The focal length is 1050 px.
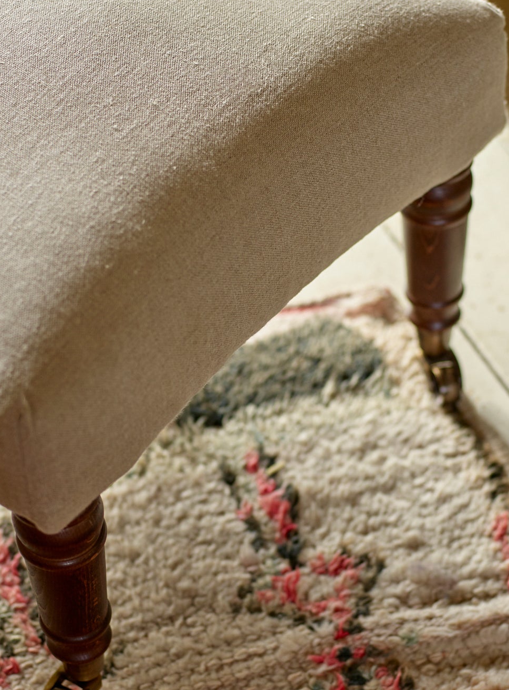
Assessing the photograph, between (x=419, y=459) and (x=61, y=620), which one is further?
(x=419, y=459)

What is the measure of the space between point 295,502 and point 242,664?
0.16 meters

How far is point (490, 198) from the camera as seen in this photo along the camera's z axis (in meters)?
1.16

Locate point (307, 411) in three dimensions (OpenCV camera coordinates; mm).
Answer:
(48, 60, 942)

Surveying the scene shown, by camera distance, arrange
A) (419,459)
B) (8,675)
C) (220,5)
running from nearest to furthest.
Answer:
(220,5)
(8,675)
(419,459)

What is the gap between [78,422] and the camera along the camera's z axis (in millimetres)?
517

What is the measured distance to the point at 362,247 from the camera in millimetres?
1123

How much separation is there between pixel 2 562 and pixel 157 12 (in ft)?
1.45

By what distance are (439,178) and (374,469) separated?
27 centimetres

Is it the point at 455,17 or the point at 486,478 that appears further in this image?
the point at 486,478

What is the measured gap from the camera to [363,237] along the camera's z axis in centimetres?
68

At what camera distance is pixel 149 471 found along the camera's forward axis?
0.89 meters

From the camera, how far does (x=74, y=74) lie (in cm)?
60

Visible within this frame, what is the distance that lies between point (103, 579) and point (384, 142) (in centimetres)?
32

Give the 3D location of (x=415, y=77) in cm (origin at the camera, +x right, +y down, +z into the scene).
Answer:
(10, -17, 67)

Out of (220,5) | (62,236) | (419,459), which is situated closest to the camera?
(62,236)

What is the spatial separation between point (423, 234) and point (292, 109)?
0.78 ft

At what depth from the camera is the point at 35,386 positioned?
1.64 ft

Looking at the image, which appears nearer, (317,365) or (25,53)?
(25,53)

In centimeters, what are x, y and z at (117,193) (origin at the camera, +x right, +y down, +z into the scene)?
(-7, -8, 55)

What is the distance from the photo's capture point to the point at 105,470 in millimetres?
550

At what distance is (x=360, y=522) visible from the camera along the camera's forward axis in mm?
853

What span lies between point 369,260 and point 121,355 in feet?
2.02
